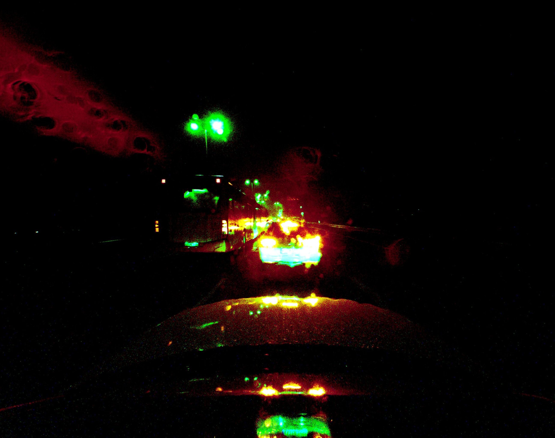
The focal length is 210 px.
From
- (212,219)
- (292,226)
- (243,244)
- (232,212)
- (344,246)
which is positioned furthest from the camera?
(344,246)

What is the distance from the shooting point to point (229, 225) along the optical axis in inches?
286

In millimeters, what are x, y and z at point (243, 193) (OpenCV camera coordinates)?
(-1827, -1146, 9956)

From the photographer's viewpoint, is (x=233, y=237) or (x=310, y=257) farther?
(x=233, y=237)

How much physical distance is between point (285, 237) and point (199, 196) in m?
3.51

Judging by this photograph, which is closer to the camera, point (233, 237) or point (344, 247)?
point (233, 237)

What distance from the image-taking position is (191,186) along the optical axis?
704cm

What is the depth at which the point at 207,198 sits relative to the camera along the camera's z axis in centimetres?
714

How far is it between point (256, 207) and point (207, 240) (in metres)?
8.34

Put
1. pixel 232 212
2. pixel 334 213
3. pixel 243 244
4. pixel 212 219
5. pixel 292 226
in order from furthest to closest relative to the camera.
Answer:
pixel 334 213 > pixel 243 244 > pixel 232 212 > pixel 212 219 > pixel 292 226

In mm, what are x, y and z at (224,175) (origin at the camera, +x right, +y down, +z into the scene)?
(-1985, -1445, 7226)

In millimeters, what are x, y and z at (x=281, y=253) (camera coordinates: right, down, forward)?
(9, 934, 5538)

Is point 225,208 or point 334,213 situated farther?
point 334,213

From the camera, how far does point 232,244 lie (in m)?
7.60

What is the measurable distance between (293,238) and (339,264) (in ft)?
7.42

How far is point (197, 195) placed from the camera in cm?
701

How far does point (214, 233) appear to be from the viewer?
710cm

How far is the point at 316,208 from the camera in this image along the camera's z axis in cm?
6209

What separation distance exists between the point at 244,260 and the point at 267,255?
2.38m

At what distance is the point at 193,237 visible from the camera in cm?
708

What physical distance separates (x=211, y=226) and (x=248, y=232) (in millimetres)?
4335

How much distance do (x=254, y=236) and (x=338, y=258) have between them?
7.51m

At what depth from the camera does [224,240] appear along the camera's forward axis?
23.3ft
